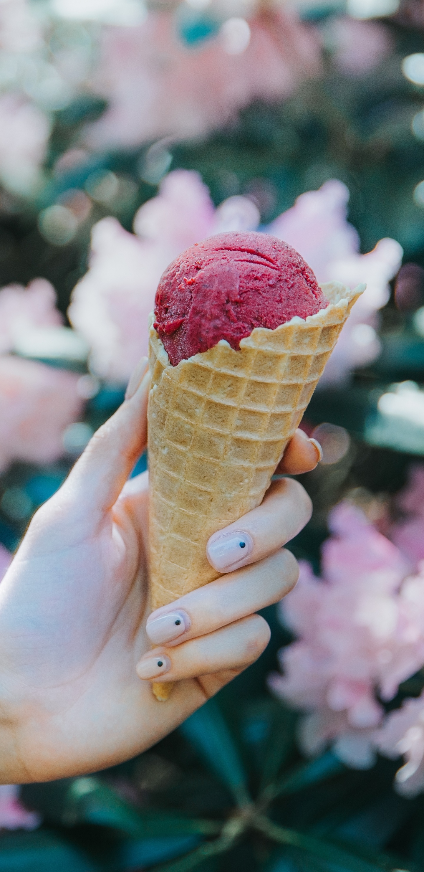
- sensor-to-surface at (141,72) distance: 51 cm
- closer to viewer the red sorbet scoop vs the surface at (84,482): the red sorbet scoop
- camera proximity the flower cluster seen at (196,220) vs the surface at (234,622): the surface at (234,622)
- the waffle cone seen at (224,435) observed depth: 31 cm
